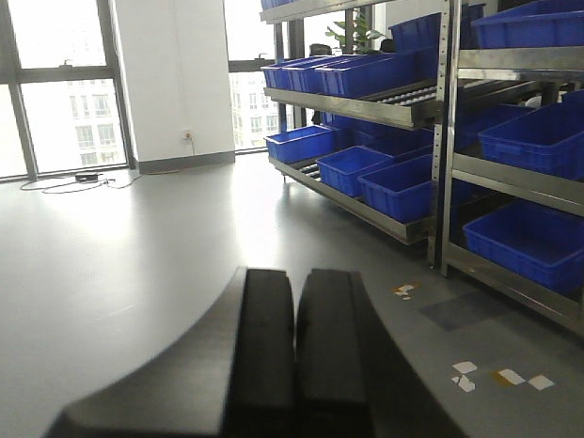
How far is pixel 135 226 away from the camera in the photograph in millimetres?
2861

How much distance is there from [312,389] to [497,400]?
1.51 metres

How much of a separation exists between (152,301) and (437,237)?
49.75 inches

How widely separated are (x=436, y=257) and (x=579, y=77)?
0.96 meters

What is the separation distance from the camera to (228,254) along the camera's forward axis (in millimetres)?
2403

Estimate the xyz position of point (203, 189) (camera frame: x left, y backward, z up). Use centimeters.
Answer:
(67.4, -352.8, 22.6)

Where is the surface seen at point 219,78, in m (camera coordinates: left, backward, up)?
(0.647, -4.102, 1.256)

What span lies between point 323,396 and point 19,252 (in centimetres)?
290.9

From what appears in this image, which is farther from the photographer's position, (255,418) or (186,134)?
(186,134)

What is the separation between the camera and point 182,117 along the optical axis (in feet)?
13.35

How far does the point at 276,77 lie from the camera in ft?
10.30

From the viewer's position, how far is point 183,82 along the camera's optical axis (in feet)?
13.14

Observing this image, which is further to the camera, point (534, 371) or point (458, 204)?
point (458, 204)

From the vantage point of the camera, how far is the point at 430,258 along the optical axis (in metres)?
2.14

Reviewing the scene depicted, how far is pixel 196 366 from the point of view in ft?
0.25

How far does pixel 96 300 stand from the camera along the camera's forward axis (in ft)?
6.65

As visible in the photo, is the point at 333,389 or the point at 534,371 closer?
the point at 333,389
